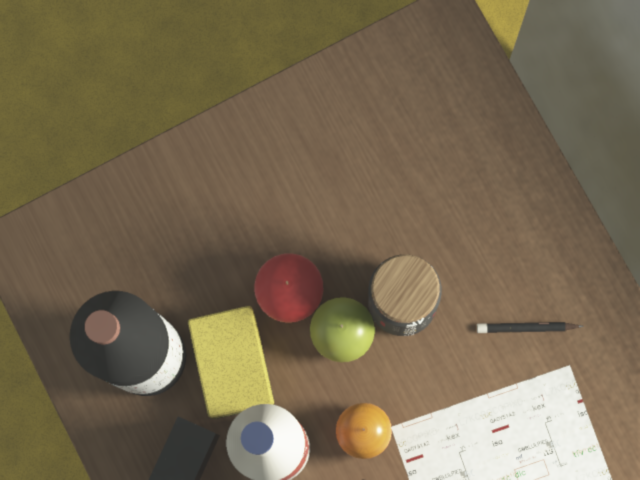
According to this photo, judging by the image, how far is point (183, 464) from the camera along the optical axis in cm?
167.0

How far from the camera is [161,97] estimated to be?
2.431 meters

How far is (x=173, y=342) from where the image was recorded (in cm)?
162.5

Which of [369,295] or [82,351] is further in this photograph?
[369,295]

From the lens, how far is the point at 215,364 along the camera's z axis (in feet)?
5.583

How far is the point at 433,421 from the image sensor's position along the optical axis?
172.2cm

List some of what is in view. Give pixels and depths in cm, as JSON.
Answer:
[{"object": "sponge", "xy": [230, 362], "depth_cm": 170.1}, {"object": "bottle", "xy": [267, 443], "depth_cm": 142.4}]

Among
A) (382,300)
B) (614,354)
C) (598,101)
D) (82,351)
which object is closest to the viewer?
(82,351)

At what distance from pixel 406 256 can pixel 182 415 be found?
0.319 meters

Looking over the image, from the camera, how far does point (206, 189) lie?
69.78 inches

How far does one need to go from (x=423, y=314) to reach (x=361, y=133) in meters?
0.263

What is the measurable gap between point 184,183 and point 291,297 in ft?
0.657

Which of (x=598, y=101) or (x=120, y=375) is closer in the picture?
(x=120, y=375)

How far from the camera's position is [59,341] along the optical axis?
1.748m

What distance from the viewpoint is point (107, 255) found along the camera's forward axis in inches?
69.41

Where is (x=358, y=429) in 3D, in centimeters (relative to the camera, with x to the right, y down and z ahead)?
(4.1, 20.3, 166.8)

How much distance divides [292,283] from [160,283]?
168mm

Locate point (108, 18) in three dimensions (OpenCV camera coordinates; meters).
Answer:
(-0.334, -0.350, 2.455)
